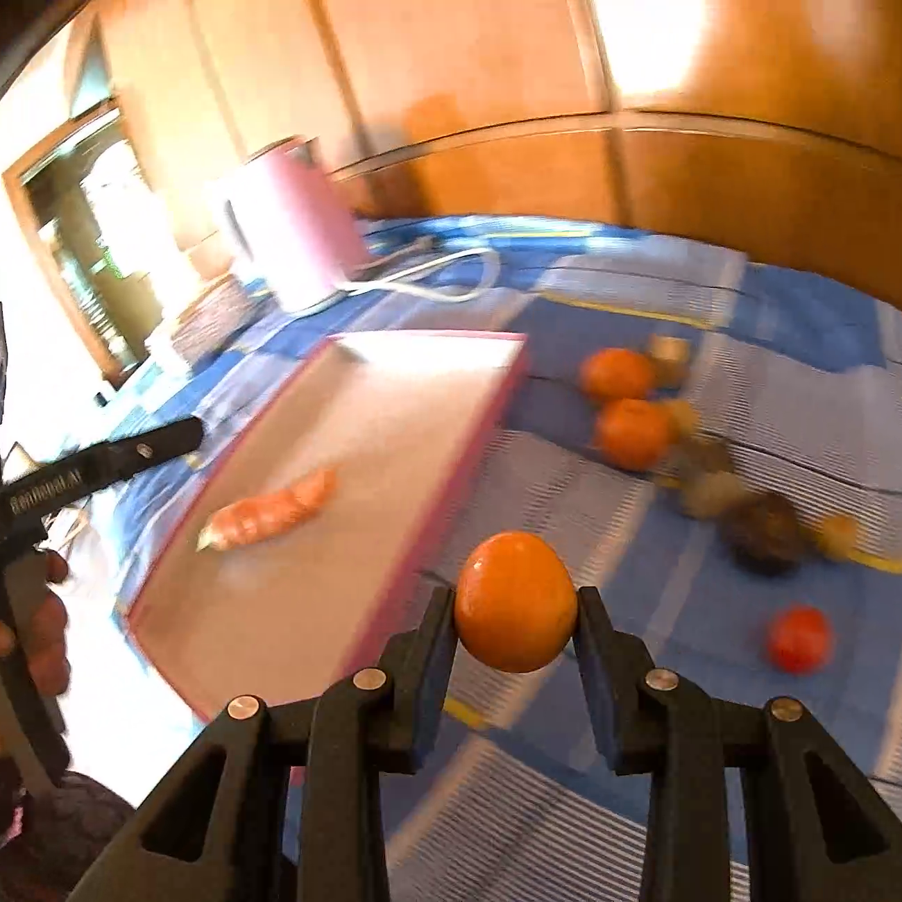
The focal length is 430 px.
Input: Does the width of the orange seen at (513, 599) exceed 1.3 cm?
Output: yes
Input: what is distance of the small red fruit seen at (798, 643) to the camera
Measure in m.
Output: 0.14
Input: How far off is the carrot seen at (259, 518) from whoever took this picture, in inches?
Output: 9
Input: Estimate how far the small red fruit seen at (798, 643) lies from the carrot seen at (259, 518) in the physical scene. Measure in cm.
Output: 29
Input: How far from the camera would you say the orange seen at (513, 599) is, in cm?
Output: 10
